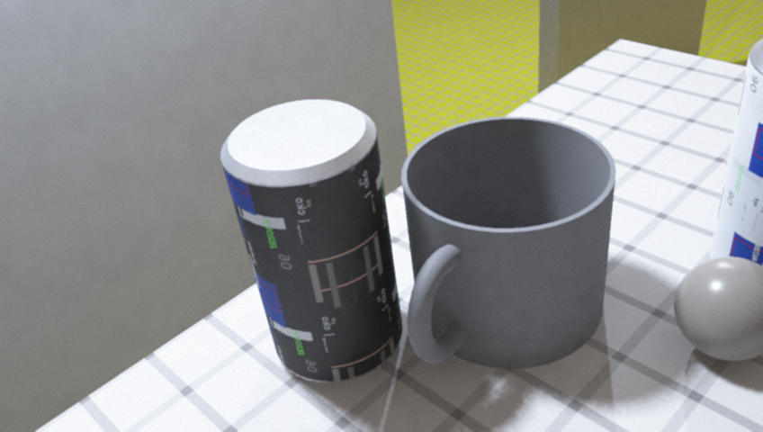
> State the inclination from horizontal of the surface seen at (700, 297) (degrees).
51 deg
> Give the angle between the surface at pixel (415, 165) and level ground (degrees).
90 deg
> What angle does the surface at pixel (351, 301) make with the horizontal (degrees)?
90 deg
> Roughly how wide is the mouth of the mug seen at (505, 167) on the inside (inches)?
4 inches
